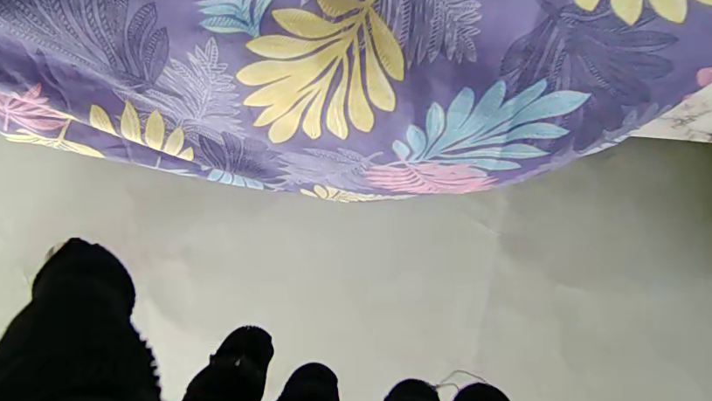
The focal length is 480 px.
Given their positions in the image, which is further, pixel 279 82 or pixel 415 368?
pixel 415 368

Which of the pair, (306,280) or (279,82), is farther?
(306,280)

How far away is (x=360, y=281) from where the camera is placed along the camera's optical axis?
60.3 cm

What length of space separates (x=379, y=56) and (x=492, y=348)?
0.443 m

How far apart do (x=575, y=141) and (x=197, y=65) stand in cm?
19.4

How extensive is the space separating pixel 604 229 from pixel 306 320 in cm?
35.4

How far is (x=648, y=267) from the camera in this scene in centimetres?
56.1

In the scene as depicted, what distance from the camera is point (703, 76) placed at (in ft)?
0.783

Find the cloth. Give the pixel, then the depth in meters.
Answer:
[289, 29], 0.192 meters

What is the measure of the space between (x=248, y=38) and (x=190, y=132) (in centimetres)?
8.8

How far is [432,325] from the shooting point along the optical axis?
58.2 centimetres

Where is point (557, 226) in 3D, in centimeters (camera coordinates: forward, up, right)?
(57.8, -2.9, 22.1)

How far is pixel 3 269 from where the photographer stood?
2.239 ft

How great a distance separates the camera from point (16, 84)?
18.5 centimetres

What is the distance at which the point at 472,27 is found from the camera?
8.39 inches

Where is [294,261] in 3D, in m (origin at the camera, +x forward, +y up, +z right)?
(0.618, -0.079, -0.081)

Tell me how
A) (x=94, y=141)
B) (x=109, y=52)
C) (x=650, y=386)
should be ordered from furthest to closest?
(x=650, y=386) > (x=94, y=141) > (x=109, y=52)

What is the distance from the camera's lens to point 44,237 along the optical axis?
686mm
